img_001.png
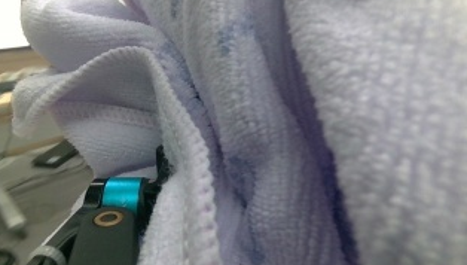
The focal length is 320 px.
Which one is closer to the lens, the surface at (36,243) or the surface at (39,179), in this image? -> surface at (36,243)
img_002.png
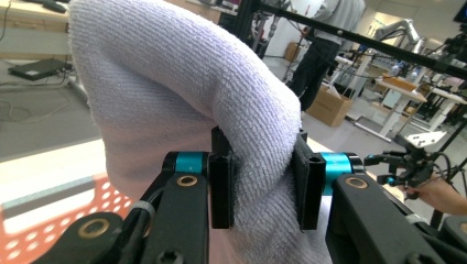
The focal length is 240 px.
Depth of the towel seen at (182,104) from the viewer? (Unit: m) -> 0.10
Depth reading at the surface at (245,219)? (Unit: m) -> 0.08
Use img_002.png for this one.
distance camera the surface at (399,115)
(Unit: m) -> 3.26
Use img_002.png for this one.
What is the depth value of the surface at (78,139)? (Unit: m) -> 1.42
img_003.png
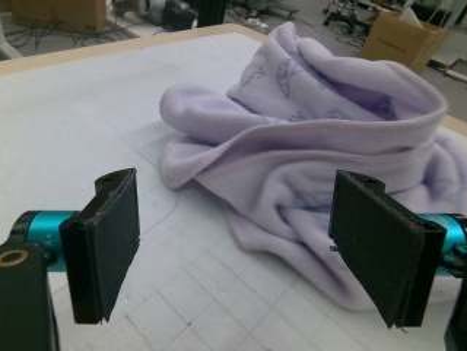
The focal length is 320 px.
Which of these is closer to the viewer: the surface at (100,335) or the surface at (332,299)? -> surface at (100,335)
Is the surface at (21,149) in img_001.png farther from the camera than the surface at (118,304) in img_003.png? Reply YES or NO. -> YES
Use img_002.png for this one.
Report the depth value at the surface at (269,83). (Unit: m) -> 0.10
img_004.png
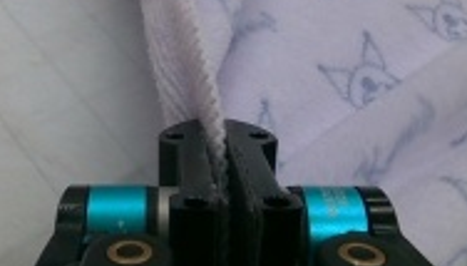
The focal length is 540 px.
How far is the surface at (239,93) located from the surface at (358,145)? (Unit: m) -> 0.03
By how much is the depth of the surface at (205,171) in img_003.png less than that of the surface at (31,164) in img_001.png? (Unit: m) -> 1.86
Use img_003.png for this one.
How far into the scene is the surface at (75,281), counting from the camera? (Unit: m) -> 0.07
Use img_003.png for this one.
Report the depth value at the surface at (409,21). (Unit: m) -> 2.46
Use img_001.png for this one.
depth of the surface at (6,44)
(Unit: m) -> 1.50
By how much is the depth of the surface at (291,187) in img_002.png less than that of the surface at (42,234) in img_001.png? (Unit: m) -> 1.34
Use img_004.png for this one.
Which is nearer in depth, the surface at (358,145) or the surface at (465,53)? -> surface at (358,145)
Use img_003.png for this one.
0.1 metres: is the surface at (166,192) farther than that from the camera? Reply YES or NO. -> YES
